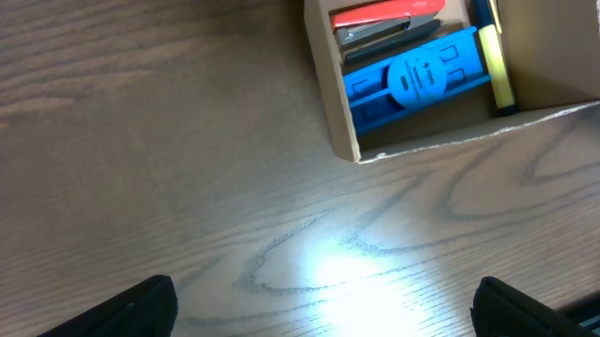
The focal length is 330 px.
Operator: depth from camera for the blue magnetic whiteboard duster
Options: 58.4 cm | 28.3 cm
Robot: 28.3 cm
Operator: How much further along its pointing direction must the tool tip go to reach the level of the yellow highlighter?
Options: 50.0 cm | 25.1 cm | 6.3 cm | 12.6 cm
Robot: 25.1 cm
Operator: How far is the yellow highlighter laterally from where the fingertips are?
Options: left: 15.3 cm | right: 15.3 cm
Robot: right: 15.3 cm
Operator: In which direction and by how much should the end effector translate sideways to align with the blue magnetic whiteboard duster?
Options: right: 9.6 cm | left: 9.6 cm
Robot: right: 9.6 cm
